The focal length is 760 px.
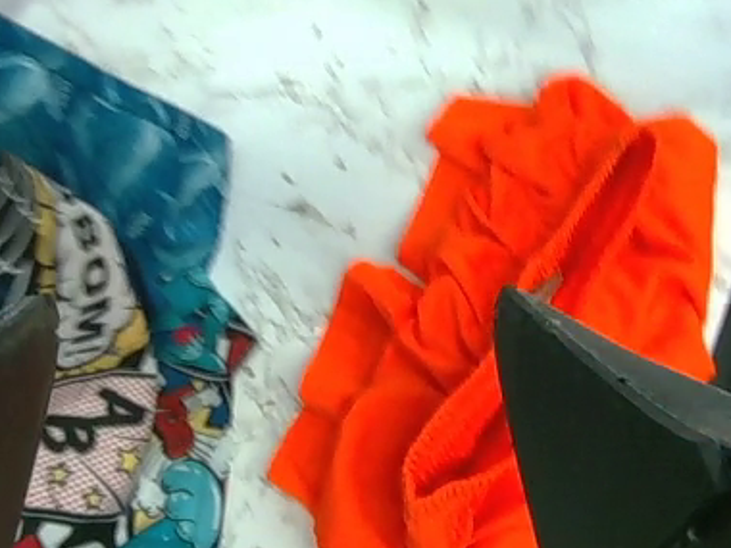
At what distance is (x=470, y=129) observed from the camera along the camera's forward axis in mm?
593

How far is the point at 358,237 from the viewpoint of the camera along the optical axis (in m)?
0.597

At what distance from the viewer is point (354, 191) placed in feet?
2.007

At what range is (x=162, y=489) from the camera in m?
0.537

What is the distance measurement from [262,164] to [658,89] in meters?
0.322

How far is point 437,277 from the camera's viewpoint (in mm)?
538

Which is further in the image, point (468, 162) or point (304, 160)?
point (304, 160)

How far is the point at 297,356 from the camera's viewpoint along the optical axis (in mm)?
570

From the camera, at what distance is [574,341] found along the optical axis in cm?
11.7

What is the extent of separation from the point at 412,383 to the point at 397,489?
0.069 m

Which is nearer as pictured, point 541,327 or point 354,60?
point 541,327

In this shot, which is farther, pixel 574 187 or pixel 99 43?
pixel 99 43

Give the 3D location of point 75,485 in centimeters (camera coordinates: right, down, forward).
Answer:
(-19.0, 13.9, 48.6)

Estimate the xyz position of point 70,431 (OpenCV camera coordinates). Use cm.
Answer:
(-19.7, 10.5, 49.1)

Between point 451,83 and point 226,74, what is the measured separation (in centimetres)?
20.3

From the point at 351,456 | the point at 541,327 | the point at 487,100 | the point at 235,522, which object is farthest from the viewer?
the point at 487,100

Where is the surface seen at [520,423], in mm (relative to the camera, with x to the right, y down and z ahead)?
(27, 26, 138)

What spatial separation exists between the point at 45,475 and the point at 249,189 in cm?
27.2

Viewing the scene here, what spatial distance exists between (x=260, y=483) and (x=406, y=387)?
127 millimetres

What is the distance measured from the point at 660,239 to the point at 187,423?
35.6cm

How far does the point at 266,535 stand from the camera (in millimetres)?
529

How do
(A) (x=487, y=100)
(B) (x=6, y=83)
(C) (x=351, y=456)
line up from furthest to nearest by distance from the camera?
1. (A) (x=487, y=100)
2. (C) (x=351, y=456)
3. (B) (x=6, y=83)

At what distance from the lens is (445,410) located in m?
0.462
